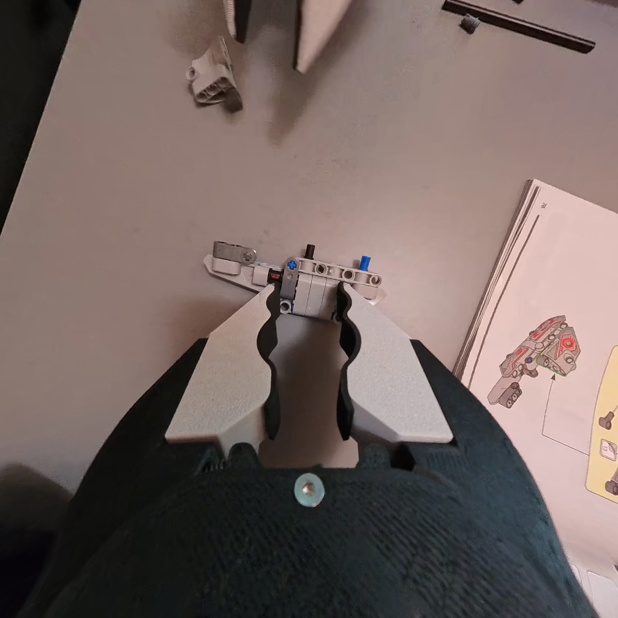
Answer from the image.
Question: I wonder if point <580, 475> is further away from the camera than point <480, 448>. Yes or no?
Answer: yes

Question: How far is point <261, 277> from where the picture was taken? Round it. Reply in plain English.
Answer: It's 0.15m away.

Question: Compute the depth of point <196, 161> in camera coordinates. Round it. Reply in plain English.
Answer: It's about 0.16m away.

Question: depth of point <472, 286>
Round it. Reply in plain English.
Answer: Point <472, 286> sits about 0.16m away.

Question: Distance of point <585, 196> from the lens? Round it. Reply in plain English.
Answer: About 0.16m from the camera.

Question: How far into the scene is point <270, 92>, counting from the camera? Round it. Reply in plain English.
Answer: Approximately 0.16m.

Question: distance from point <261, 277> to point <472, 286>? Round it. Reply in plain English.
Answer: Estimated: 0.13m.

